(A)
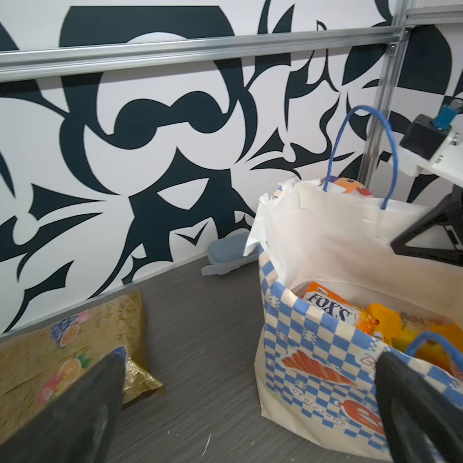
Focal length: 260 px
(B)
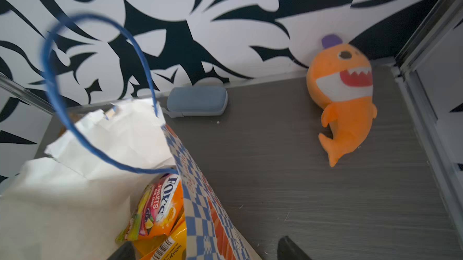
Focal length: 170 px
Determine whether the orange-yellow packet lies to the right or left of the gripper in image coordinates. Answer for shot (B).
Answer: Left
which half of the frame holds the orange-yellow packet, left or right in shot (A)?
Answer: Right
